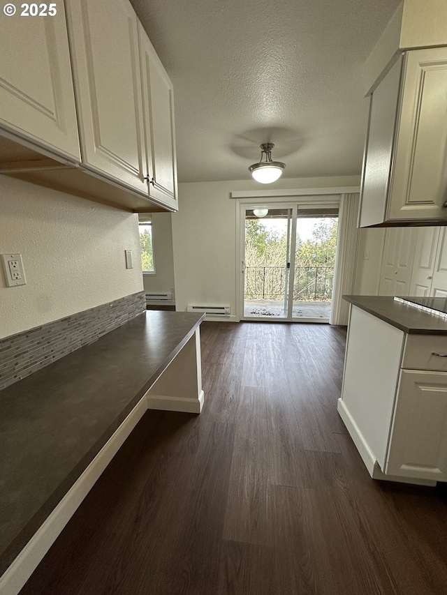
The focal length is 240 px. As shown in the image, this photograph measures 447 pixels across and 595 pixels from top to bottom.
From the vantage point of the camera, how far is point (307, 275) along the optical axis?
4207mm

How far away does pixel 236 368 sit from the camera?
2.65 metres

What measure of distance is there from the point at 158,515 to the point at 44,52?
6.04ft

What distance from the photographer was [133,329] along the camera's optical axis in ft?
4.73

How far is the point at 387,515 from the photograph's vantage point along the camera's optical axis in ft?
3.95

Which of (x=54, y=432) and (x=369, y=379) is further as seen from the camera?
(x=369, y=379)

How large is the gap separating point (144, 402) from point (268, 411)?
3.31 ft

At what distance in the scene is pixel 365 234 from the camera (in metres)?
3.85

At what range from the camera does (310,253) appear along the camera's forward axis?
13.5ft

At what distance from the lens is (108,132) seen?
2.97 ft

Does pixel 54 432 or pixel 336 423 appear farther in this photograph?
pixel 336 423

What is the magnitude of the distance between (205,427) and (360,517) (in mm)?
1006

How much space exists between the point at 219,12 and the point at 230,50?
9.1 inches

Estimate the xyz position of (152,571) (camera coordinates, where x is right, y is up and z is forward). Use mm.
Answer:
(-290, -1123, 982)

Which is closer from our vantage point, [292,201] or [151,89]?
[151,89]

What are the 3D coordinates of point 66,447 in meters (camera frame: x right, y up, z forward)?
(-0.39, -0.37, 0.60)

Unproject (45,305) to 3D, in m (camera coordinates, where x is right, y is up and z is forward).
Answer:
(-0.76, -0.04, 1.03)

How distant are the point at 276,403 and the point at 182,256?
9.91 ft

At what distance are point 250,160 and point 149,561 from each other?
362cm

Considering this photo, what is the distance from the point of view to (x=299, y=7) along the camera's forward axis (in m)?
1.16

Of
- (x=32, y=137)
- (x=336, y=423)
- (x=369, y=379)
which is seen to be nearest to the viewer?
(x=32, y=137)

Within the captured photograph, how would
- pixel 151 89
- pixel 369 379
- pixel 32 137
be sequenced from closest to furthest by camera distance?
pixel 32 137
pixel 151 89
pixel 369 379

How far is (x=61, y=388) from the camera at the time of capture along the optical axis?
85 cm
